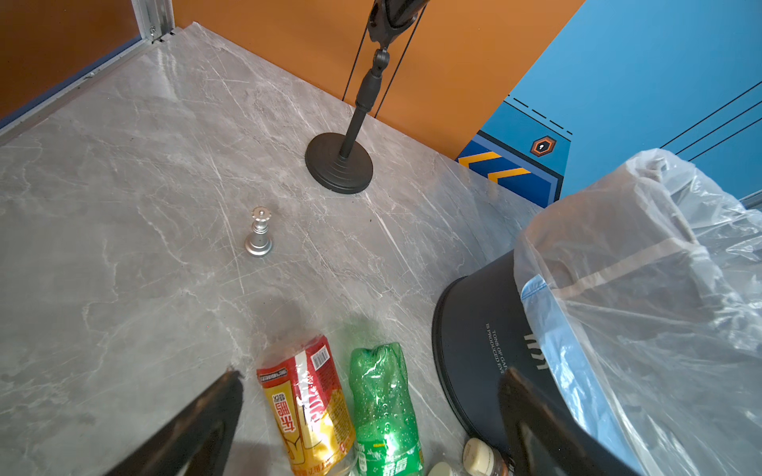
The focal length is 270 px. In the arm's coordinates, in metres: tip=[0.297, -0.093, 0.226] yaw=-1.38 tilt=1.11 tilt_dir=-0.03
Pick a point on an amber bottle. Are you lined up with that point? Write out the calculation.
Amber bottle: at (305, 404)
Spot straight below the gripper: (287, 411)
Gap right in the picture: about 0.012 m
Gap up in the picture: about 0.005 m
Picture right, in the arm's axes = (cos(yaw), sin(yaw)) = (cos(-1.38), sin(-1.38)) = (0.190, -0.982)
Picture up, in the arm's axes = (-sin(yaw), cos(yaw)) = (0.982, 0.190)
Move = gap right * picture right + gap up * picture up = 0.012 * (0.190, -0.982) + 0.005 * (0.982, 0.190) = (0.007, -0.011) m
Target = tip + move = (0.297, -0.093) + (0.007, -0.011) = (0.304, -0.104) m
Length of the move = sqrt(0.007^2 + (-0.011)^2) = 0.013 m
Lined up (within 0.02 m)? 0.013 < 0.02, so yes
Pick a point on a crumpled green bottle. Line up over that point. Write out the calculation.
Crumpled green bottle: at (383, 404)
Spot straight below the gripper: (287, 411)
Gap right in the picture: about 0.086 m
Gap up in the picture: about 0.006 m
Picture right, in the arm's axes = (cos(yaw), sin(yaw)) = (cos(-1.38), sin(-1.38)) = (0.190, -0.982)
Picture up, in the arm's axes = (-sin(yaw), cos(yaw)) = (0.982, 0.190)
Move = gap right * picture right + gap up * picture up = 0.086 * (0.190, -0.982) + 0.006 * (0.982, 0.190) = (0.022, -0.083) m
Target = tip + move = (0.297, -0.093) + (0.022, -0.083) = (0.319, -0.176) m
Length of the move = sqrt(0.022^2 + (-0.083)^2) = 0.086 m
Lined up before the move (within 0.02 m)? 0.086 >= 0.02, so no
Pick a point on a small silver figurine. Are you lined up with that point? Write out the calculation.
Small silver figurine: at (260, 232)
Spot straight below the gripper: (287, 411)
Gap right in the picture: about -0.054 m
Gap up in the picture: about 0.155 m
Picture right, in the arm's axes = (cos(yaw), sin(yaw)) = (cos(-1.38), sin(-1.38)) = (0.190, -0.982)
Picture up, in the arm's axes = (-sin(yaw), cos(yaw)) = (0.982, 0.190)
Move = gap right * picture right + gap up * picture up = -0.054 * (0.190, -0.982) + 0.155 * (0.982, 0.190) = (0.142, 0.082) m
Target = tip + move = (0.297, -0.093) + (0.142, 0.082) = (0.439, -0.011) m
Length of the move = sqrt(0.142^2 + 0.082^2) = 0.164 m
Lined up (within 0.02 m)? 0.164 >= 0.02, so no
